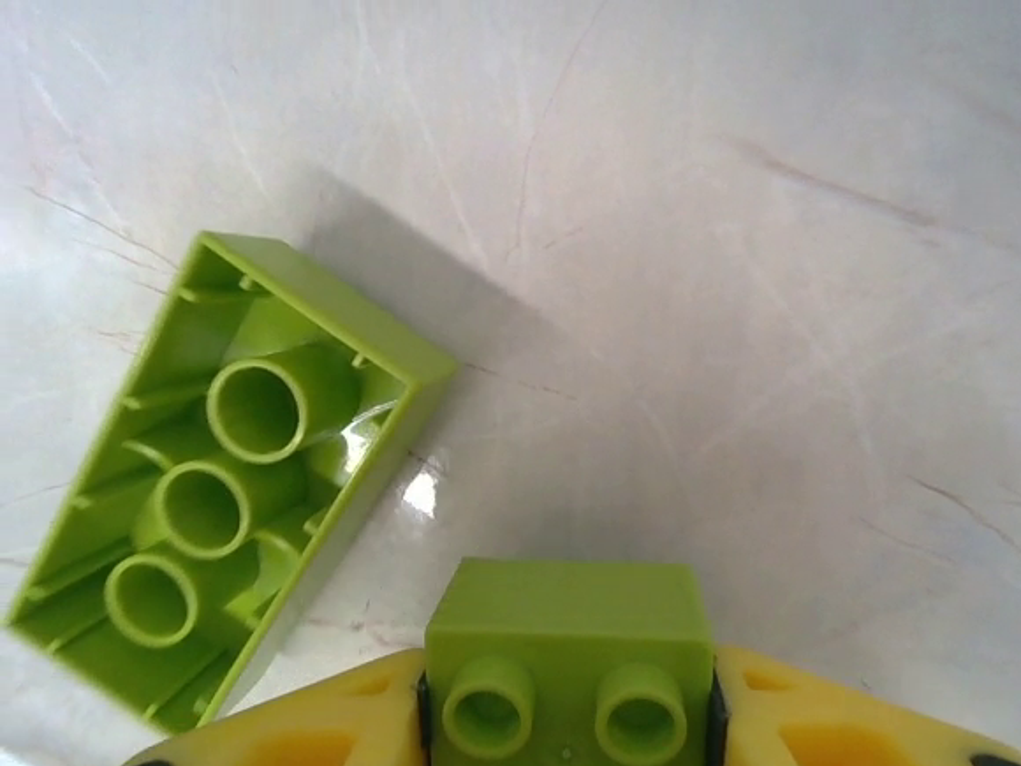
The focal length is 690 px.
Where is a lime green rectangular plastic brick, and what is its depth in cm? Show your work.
Pixel: (275, 400)
Opposite edges: (95, 682), (341, 281)
Size in the image = √((341 - 95)² + (682 - 281)²) = 470 px
Actual size ≈ 6.5 cm
Depth = focal length · actual size / size in the image = 690 · 6.5 / 470 = 9.5 cm
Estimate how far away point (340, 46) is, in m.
0.095
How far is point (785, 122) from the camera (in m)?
0.090
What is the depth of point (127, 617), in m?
0.092
